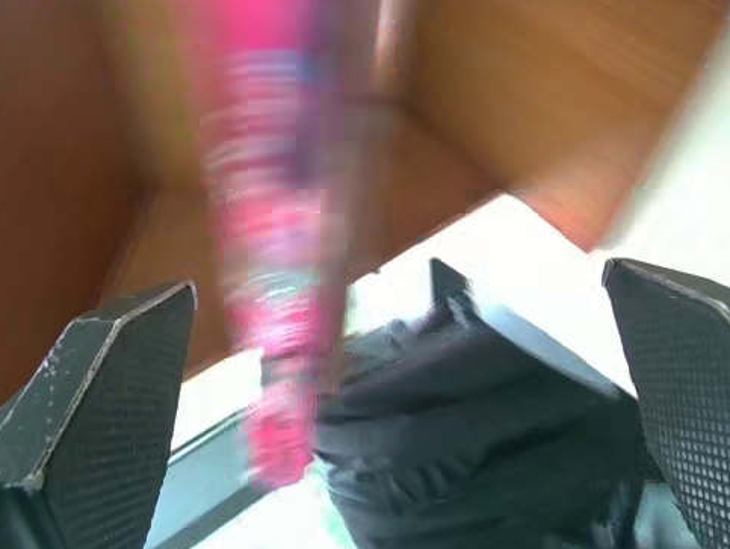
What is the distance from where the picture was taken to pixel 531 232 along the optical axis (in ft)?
1.232

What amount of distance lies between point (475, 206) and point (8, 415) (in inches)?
13.76

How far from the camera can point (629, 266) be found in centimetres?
10.0

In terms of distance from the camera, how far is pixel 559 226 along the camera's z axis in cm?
36.4

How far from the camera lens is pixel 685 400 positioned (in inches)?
3.29

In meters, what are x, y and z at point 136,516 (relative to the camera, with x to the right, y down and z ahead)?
(-0.029, 0.031, 0.075)

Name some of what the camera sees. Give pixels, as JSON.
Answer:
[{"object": "dark bag", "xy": [466, 398]}]

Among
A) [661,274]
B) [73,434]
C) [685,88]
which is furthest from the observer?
[685,88]

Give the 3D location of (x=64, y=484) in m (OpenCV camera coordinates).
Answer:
(-0.031, 0.022, 0.060)

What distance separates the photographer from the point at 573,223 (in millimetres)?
352

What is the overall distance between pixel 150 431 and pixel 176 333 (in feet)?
0.056

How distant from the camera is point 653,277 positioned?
0.302 ft

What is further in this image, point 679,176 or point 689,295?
point 679,176

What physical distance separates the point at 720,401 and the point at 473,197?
1.068 feet

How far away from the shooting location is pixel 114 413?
7.0 cm

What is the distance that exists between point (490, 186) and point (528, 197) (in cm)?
3.0

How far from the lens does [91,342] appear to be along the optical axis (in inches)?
2.81

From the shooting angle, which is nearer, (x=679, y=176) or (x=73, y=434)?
(x=73, y=434)
